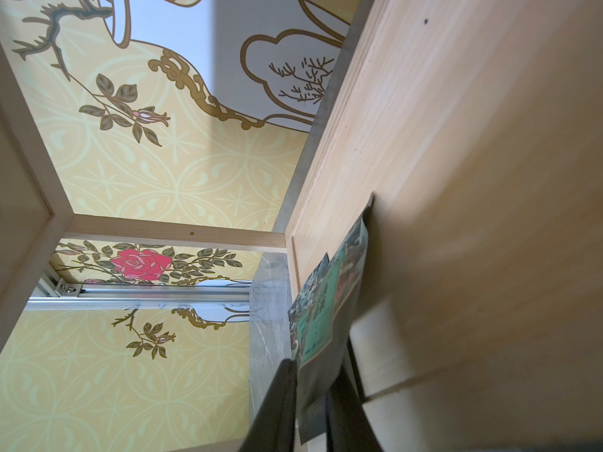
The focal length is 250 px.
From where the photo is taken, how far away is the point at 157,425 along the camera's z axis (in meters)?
0.500

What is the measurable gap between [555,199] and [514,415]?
0.165 feet

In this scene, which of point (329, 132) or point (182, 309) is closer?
point (329, 132)

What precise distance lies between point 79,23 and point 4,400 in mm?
596

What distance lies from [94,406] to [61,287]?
0.232 m

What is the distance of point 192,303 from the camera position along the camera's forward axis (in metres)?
0.635

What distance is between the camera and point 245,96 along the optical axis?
0.304 meters

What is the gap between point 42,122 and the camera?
300mm

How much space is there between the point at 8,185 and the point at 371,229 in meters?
0.212

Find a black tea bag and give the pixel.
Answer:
(318,313)

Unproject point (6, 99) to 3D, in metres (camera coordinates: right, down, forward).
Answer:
(-0.161, -0.064, 0.142)

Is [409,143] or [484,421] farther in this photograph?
[409,143]

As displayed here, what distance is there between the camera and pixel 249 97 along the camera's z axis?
1.000 ft

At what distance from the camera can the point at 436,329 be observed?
87 millimetres

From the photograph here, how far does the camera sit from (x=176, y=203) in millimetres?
424

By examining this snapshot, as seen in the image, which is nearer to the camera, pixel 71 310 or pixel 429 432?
pixel 429 432

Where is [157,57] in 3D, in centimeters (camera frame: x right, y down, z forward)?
(-14.8, -16.2, 26.5)

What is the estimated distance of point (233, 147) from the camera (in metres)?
0.356
